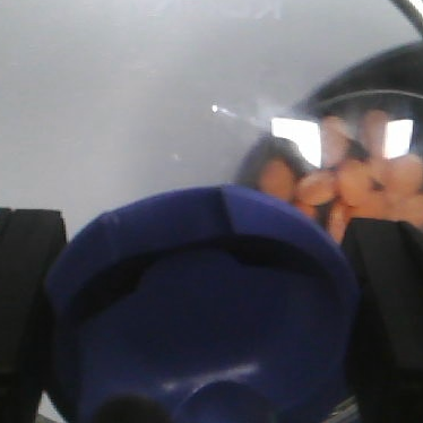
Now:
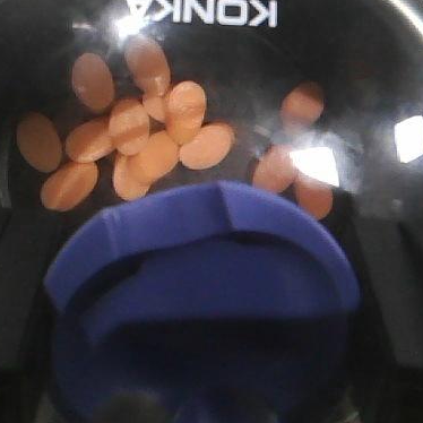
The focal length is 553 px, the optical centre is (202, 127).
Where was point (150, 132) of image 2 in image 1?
[374, 191]
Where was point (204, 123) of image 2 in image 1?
[417, 192]
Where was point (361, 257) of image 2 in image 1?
on the gripper
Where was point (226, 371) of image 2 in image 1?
moved
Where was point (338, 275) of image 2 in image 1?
on the gripper
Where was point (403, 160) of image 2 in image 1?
out of view
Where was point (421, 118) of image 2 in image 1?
out of view
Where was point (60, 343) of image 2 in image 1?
on the gripper
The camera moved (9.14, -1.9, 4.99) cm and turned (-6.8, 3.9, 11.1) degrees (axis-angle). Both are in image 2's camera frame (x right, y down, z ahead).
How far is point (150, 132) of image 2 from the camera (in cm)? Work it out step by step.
Match in image 1: (374, 191)
Lens distortion: small
Corrected for the turn = (374, 191) rotated by (6.8, -3.9, -11.1) degrees = (336, 95)
Disparity in x = 336 − 150 = 186 px
Pixels from centre = 336 − 202 = 134 px
Depth = (focal length × move right − pixels from centre × move ahead) ÷ disparity = (553 × 9.14 − 134 × 4.99) ÷ 186 = (5054.42 − 668.66) ÷ 186 = 4385.76 ÷ 186 = 23.6 cm
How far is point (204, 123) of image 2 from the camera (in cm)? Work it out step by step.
Match in image 1: (417, 192)
Lens distortion: small
Corrected for the turn = (417, 192) rotated by (6.8, -3.9, -11.1) degrees = (376, 88)
Disparity in x = 376 − 204 = 172 px
Pixels from centre = 376 − 202 = 174 px
Depth = (focal length × move right − pixels from centre × move ahead) ÷ disparity = (553 × 9.14 − 174 × 4.99) ÷ 172 = (5054.42 − 868.26) ÷ 172 = 4186.16 ÷ 172 = 24.3 cm
